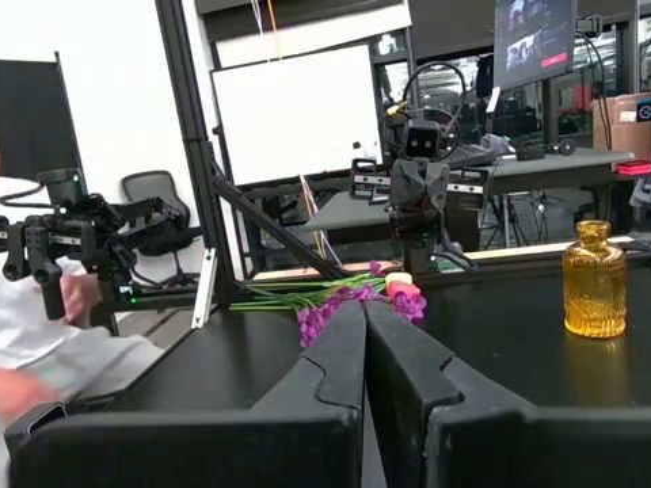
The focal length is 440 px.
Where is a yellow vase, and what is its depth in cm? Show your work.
Location: (596, 307)
Edge pixels: (592, 221), (596, 336)
Span in the image = √((596 − 592)² + (336 − 221)²) = 115 px
Physical span ≈ 13.3 cm
Distance = focal length × physical span / span in the image = 440 × 13.3 / 115 = 50.9 cm
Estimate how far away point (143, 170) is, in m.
3.335
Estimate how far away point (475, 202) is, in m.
0.598
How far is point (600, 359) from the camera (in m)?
0.464
